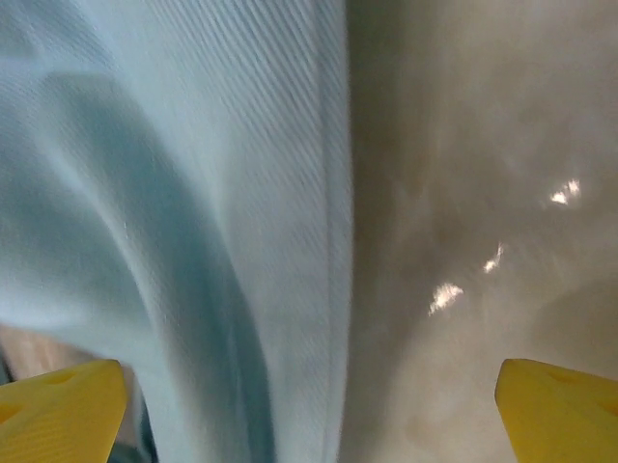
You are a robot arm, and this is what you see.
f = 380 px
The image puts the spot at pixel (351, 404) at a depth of 15 cm.
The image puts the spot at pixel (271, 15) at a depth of 8 cm.
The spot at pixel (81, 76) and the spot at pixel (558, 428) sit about 16 cm from each other.
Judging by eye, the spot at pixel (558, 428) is 7 cm from the camera.
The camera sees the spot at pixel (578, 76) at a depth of 8 cm.
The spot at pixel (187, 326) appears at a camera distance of 12 cm.
